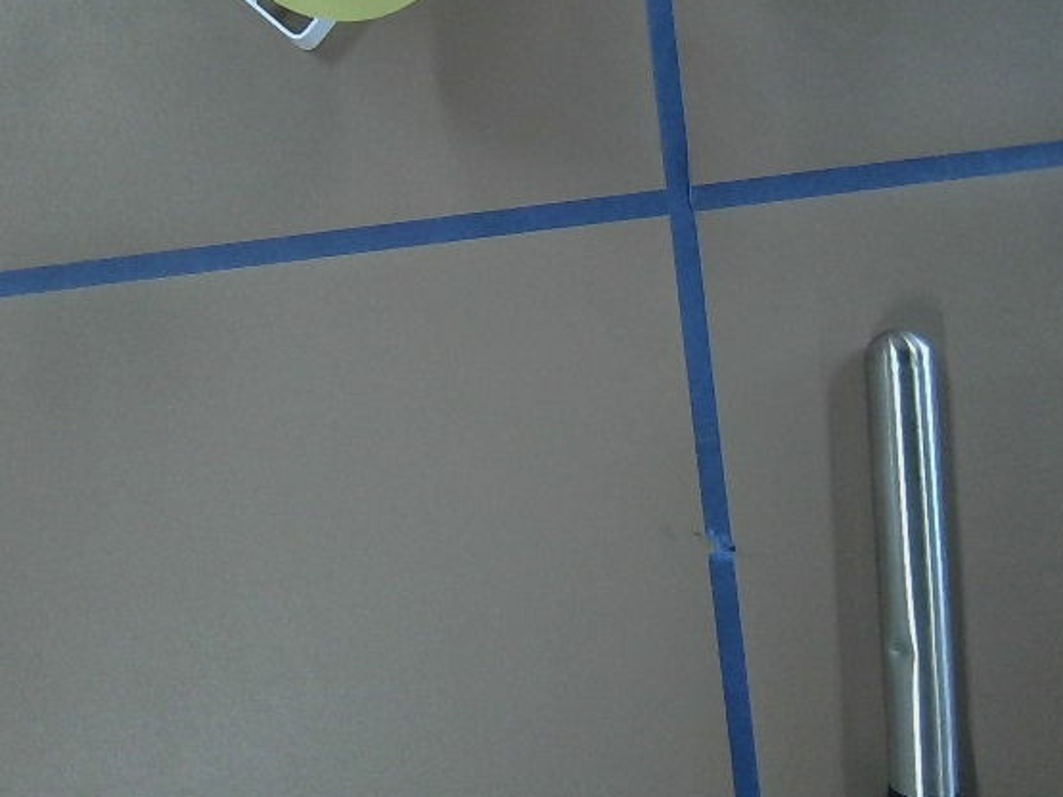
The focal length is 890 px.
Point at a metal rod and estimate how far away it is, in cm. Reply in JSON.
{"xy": [904, 409], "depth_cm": 33.0}
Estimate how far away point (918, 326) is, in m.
0.342
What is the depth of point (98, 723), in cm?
35.7
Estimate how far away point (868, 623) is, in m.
0.347
